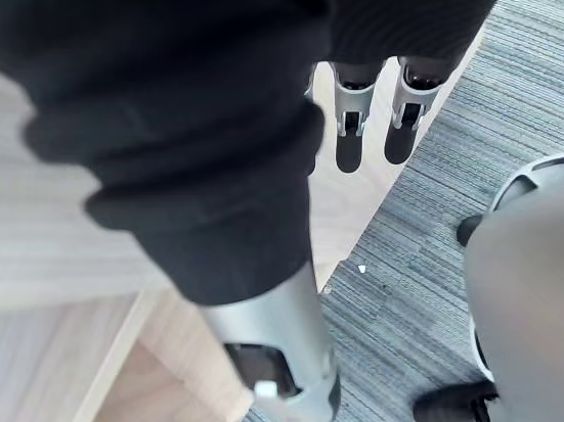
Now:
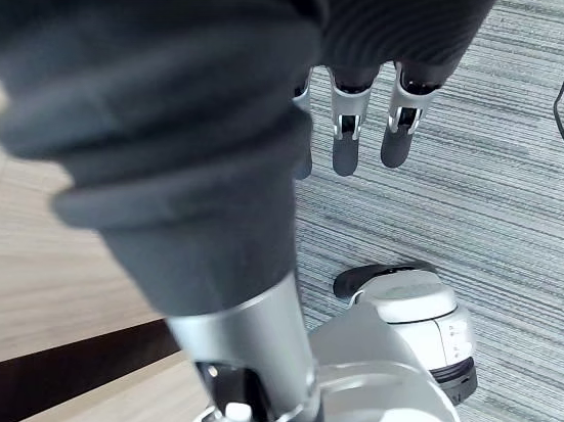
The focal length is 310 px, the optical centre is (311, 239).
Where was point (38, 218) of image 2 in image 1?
hidden
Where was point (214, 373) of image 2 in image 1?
on the gripper
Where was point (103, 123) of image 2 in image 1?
on the gripper
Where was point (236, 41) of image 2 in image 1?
on the gripper
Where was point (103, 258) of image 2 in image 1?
[323, 181]
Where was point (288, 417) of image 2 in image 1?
on the gripper
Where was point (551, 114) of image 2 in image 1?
out of view
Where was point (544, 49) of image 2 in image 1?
out of view
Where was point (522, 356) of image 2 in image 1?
out of view
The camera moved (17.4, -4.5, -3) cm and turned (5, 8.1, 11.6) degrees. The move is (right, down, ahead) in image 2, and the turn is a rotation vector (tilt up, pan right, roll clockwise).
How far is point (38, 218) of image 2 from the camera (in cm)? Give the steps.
Same point in image 1: hidden, so can't triangulate
Depth by eye ≈ 24.9 cm
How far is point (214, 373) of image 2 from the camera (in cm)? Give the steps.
Same point in image 1: it moves with the camera, so can't triangulate
Depth by eye ≈ 6.7 cm
